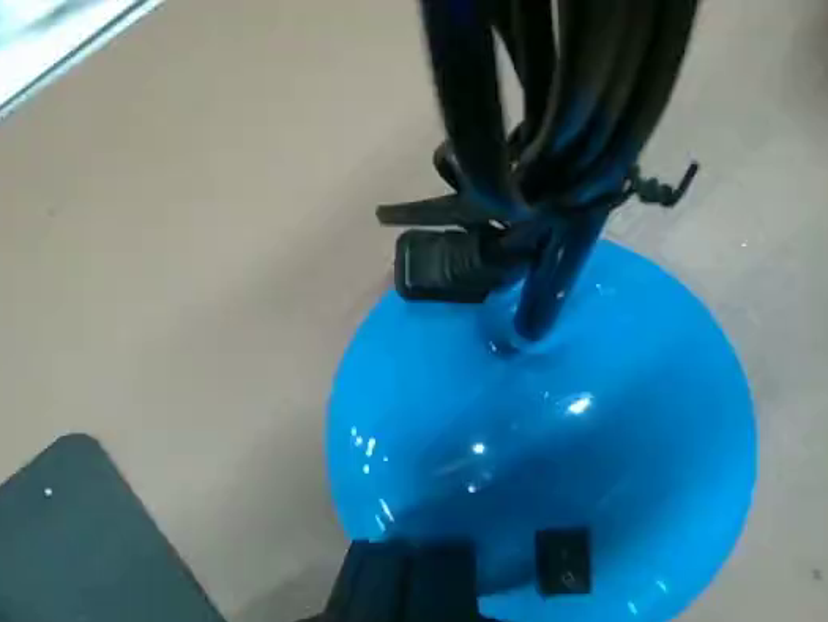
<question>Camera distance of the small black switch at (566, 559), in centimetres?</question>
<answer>In camera coordinates, the small black switch at (566, 559) has a depth of 16.6 cm.</answer>
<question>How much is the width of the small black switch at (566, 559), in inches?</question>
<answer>To fit around the small black switch at (566, 559), the fingers should spread 0.6 in.</answer>
